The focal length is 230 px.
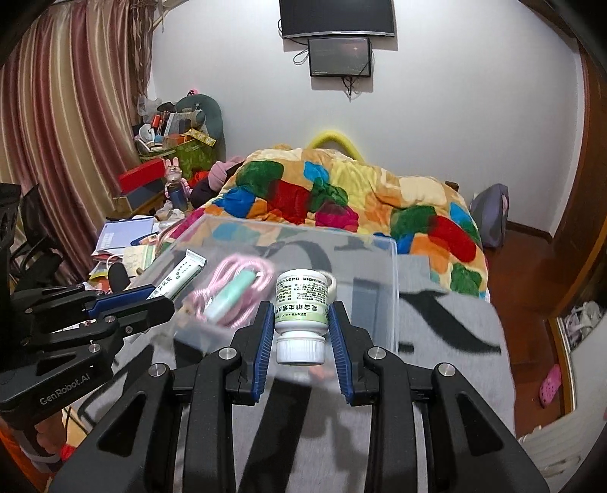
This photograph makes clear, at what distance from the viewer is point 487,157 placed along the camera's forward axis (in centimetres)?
116.9

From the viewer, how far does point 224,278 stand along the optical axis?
274 mm

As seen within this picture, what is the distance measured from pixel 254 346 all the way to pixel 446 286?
20.49 inches

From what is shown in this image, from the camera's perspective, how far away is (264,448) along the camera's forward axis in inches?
5.73

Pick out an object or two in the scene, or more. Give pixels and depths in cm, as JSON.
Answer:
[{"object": "white pill bottle", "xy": [302, 303], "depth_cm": 11.4}]

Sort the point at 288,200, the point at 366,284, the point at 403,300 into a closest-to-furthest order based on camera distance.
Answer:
the point at 403,300 → the point at 366,284 → the point at 288,200

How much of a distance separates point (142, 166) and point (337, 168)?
3.317 feet

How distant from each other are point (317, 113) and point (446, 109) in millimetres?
911

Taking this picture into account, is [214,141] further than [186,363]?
Yes

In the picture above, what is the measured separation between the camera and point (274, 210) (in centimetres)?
73.0

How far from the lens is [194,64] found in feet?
4.282

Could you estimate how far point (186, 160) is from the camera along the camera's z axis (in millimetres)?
1438

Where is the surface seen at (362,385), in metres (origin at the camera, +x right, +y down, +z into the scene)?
(0.021, 0.044, 0.066)

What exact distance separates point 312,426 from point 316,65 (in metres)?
1.663

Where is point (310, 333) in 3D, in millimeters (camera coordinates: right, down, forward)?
(7, 40, 110)

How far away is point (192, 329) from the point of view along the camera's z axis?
209 millimetres

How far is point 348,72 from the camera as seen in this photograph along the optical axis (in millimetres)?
1115

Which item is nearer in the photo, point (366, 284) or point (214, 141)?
point (366, 284)
